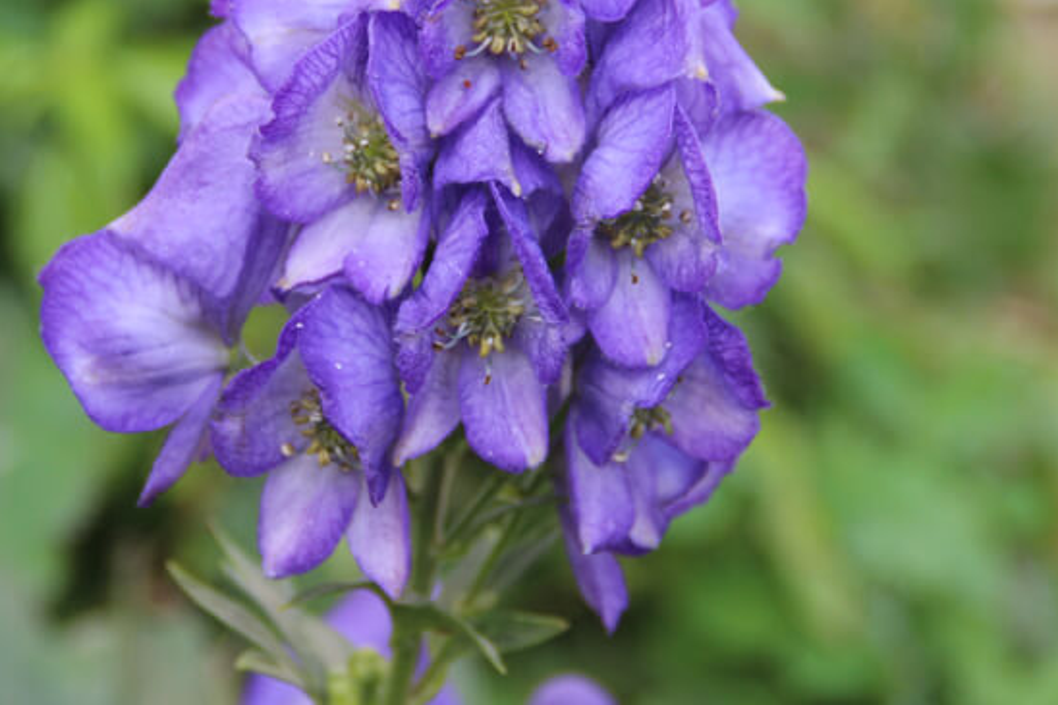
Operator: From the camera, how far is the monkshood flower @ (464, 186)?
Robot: Maybe 19.2 cm.
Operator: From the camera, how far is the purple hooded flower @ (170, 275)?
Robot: Maybe 20.0 cm.
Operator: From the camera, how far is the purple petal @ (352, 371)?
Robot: Maybe 18.6 cm.
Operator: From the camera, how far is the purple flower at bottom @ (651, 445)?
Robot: Maybe 21.0 cm.
